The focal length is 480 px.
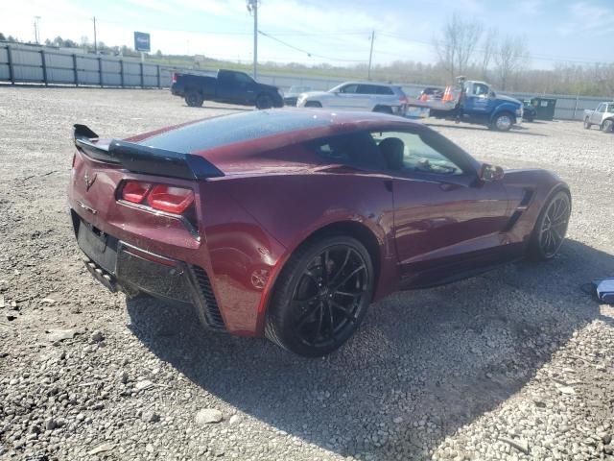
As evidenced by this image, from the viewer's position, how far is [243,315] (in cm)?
247

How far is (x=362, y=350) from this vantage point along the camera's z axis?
9.84 feet

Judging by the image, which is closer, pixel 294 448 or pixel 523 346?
pixel 294 448

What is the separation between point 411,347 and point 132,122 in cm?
1276

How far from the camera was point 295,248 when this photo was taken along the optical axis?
249 centimetres

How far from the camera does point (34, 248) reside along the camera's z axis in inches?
160

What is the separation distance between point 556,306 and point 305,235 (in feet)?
7.73

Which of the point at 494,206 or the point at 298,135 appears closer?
the point at 298,135

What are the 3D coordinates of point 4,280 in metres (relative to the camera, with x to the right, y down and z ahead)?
(-2.19, 0.36, 3.46)

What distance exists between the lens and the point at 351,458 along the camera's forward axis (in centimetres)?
213

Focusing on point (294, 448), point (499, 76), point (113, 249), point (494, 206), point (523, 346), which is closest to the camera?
point (294, 448)

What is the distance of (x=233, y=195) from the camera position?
2.35 m

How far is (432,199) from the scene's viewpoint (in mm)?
3297

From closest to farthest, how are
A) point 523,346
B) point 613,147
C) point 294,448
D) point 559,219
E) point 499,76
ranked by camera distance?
1. point 294,448
2. point 523,346
3. point 559,219
4. point 613,147
5. point 499,76

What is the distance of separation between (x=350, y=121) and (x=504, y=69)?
224 feet

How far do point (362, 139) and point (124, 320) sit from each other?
196cm

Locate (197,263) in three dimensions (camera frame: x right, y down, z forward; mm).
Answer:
(-537, 162, 2338)

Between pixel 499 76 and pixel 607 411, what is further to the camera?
pixel 499 76

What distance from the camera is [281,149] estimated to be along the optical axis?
2.82 meters

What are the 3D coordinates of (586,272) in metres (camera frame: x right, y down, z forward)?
(2.61, 0.39, 4.47)

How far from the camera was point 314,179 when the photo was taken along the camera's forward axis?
2.67 m

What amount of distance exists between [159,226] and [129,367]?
0.86 meters

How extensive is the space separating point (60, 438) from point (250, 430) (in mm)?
836
